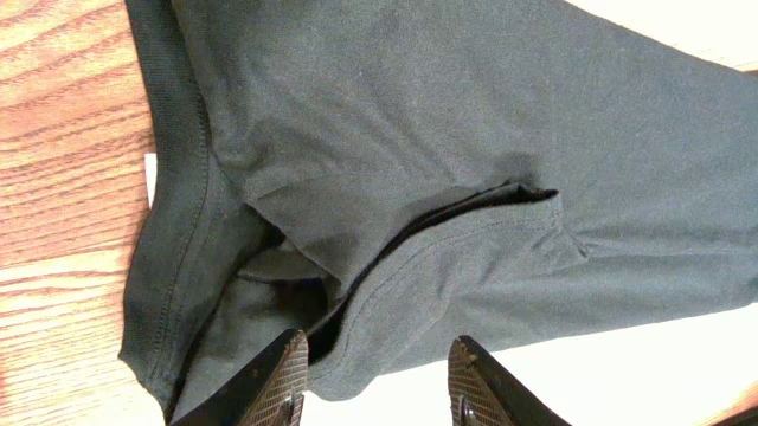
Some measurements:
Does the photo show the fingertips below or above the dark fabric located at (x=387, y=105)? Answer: In the photo, the fingertips are below the dark fabric located at (x=387, y=105).
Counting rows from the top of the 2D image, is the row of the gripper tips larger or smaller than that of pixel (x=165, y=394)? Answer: The row number is smaller for the gripper tips.
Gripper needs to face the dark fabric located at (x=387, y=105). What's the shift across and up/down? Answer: Translate 0.4 centimeters right and 3.9 centimeters up.
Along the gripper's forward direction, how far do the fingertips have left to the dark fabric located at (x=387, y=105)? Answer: It's 10.9 centimeters.
